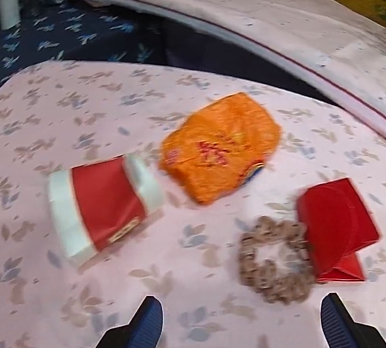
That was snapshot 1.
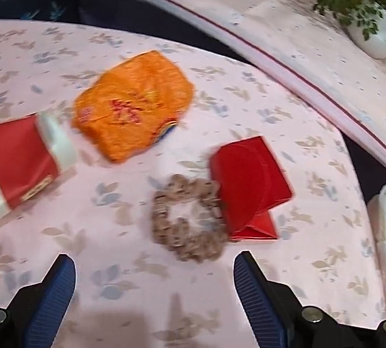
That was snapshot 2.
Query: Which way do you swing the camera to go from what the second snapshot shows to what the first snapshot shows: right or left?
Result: left
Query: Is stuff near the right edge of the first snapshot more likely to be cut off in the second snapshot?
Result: no
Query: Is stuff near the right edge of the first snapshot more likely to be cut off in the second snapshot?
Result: no
